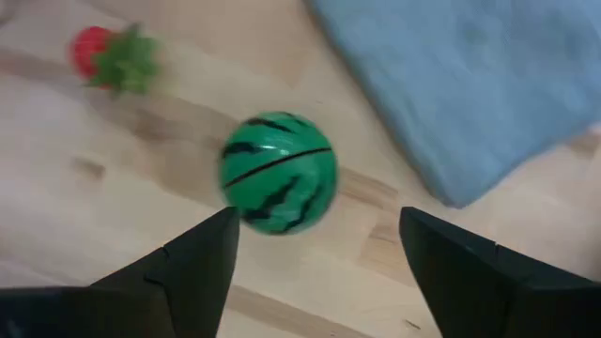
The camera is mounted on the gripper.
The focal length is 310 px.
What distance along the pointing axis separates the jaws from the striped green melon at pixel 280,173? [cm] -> 2.7 cm
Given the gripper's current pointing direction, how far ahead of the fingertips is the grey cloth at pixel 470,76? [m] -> 0.080 m
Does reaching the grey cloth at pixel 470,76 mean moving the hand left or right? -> Right
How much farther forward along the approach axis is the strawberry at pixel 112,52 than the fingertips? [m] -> 0.070 m
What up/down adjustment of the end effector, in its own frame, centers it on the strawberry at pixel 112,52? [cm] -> Up 5.7 cm
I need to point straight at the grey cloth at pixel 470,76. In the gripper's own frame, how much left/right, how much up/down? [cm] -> Right 8.4 cm, up 4.4 cm
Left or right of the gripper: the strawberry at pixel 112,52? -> Left
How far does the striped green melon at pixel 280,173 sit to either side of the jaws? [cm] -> Left 1.9 cm
